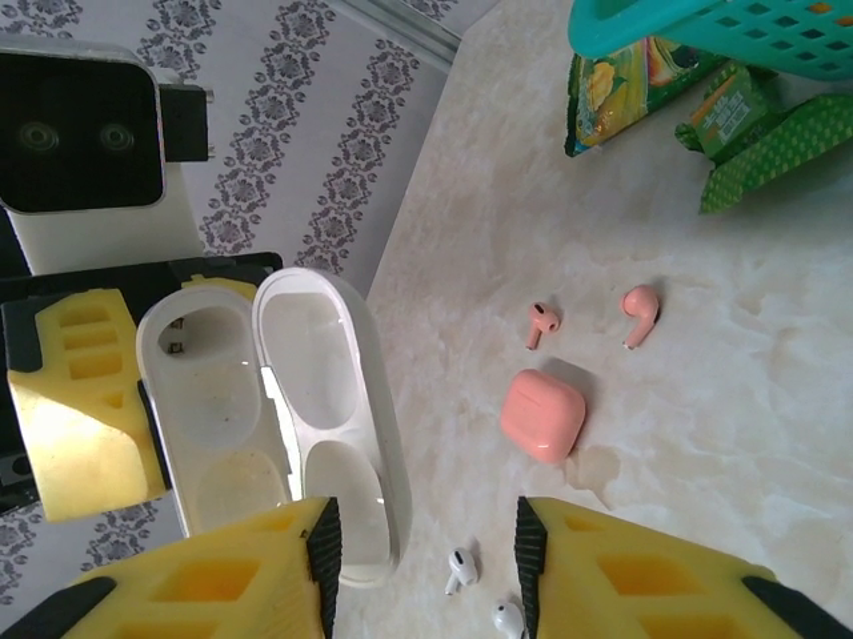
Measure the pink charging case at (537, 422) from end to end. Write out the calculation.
True size ≈ 4.4 cm
Edge pixels: (524, 449), (559, 379)
Size in pixels = √((559 - 524)² + (449 - 379)²) = 78 px
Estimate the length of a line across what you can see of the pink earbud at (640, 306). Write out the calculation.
True size ≈ 2.7 cm
Edge pixels: (639, 286), (642, 340)
Size in pixels = √((642 - 639)² + (340 - 286)²) = 54 px
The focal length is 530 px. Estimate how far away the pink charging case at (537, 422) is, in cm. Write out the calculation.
Distance = focal length × true size / size in pixels = 530 × 4.4 / 78 = 29.9 cm
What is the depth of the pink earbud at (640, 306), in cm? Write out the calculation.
Distance = focal length × true size / size in pixels = 530 × 2.7 / 54 = 26.5 cm
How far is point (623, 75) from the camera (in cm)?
31.4
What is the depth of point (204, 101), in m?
0.165
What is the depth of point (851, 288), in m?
0.186
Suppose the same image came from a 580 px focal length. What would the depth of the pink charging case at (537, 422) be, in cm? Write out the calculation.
Distance = focal length × true size / size in pixels = 580 × 4.4 / 78 = 32.7 cm
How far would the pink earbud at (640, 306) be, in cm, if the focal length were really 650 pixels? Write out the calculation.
Distance = focal length × true size / size in pixels = 650 × 2.7 / 54 = 32.5 cm
